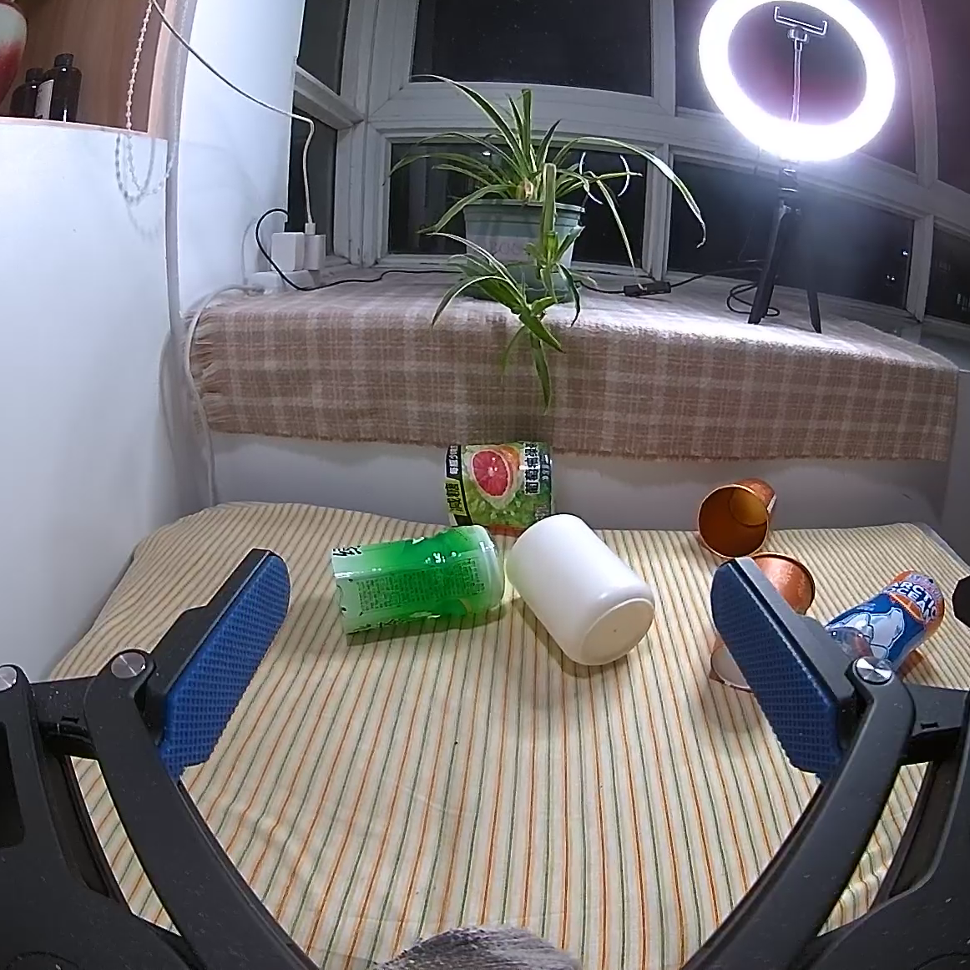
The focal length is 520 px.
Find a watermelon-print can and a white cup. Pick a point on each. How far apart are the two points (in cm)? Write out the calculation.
Watermelon-print can: at (500, 485), depth ≈ 44.8 cm
White cup: at (588, 598), depth ≈ 29.9 cm
Difference across the image ≈ 7.3 cm
Depth difference = 44.8 - 29.9 = 14.9 cm
Straight-line distance = √(difference across the image² + depth difference²) = √(7.3² + 14.9²) = 16.6 cm
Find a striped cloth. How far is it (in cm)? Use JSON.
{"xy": [398, 787], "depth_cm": 22.0}
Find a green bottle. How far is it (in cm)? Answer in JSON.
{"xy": [440, 576], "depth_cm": 33.7}
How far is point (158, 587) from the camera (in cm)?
34.2
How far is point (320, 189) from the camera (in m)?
1.019
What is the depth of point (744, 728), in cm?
25.4
